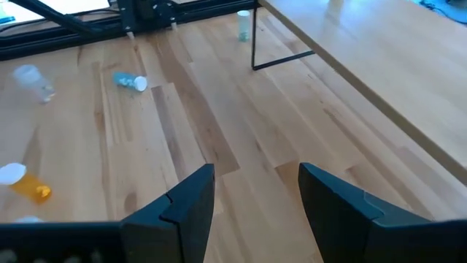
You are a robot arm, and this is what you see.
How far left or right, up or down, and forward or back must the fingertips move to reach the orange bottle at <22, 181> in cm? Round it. 26 to the left, 9 down, 14 forward
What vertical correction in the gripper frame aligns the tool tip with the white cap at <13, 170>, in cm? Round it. 8 down
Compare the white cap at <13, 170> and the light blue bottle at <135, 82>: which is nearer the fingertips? white cap
